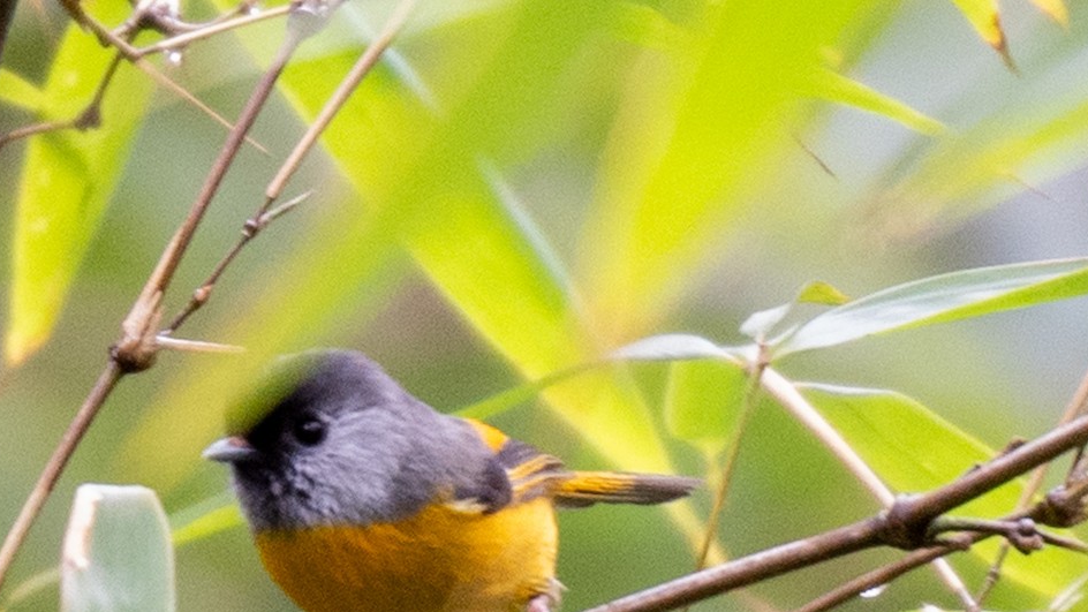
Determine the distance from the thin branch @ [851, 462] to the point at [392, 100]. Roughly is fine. ~0.09m
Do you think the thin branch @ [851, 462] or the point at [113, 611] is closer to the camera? the point at [113, 611]
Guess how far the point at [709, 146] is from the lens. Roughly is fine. ~0.23m
